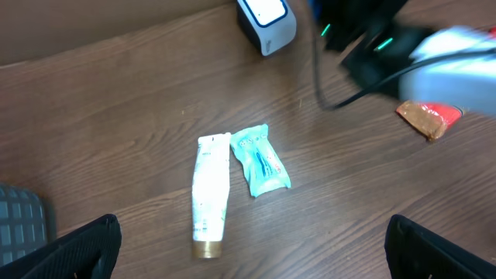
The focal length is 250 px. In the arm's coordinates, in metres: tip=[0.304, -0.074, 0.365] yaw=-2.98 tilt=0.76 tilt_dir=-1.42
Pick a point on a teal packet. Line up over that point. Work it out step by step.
Teal packet: at (266, 174)
Spot straight below the gripper: (244, 221)
Error right in the picture ≈ 0.038 m
Error up in the picture ≈ 0.082 m
Picture right, in the arm's axes = (cos(yaw), sin(yaw)) = (cos(-2.98), sin(-2.98)) = (-0.987, -0.161)
Picture up, in the arm's axes = (-sin(yaw), cos(yaw)) = (0.161, -0.987)
Move = error right · picture right + error up · picture up = 0.038 · (-0.987, -0.161) + 0.082 · (0.161, -0.987) = (-0.024, -0.087) m
Goal = tip + move = (0.304, -0.074) + (-0.024, -0.087) = (0.280, -0.161) m
Length of the move = √((-0.024)² + (-0.087)²) = 0.090 m
Lined up to begin with (within 0.02 m)? 0.090 ≥ 0.02, so no
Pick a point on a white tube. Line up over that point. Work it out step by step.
White tube: at (211, 177)
Spot straight below the gripper: (244, 221)
Error right in the picture ≈ -0.061 m
Error up in the picture ≈ 0.076 m
Picture right, in the arm's axes = (cos(yaw), sin(yaw)) = (cos(-2.98), sin(-2.98)) = (-0.987, -0.161)
Picture up, in the arm's axes = (-sin(yaw), cos(yaw)) = (0.161, -0.987)
Move = error right · picture right + error up · picture up = -0.061 · (-0.987, -0.161) + 0.076 · (0.161, -0.987) = (0.072, -0.065) m
Goal = tip + move = (0.304, -0.074) + (0.072, -0.065) = (0.376, -0.139) m
Length of the move = √(0.072² + (-0.065)²) = 0.097 m
Lined up to begin with (within 0.02 m)? 0.097 ≥ 0.02, so no
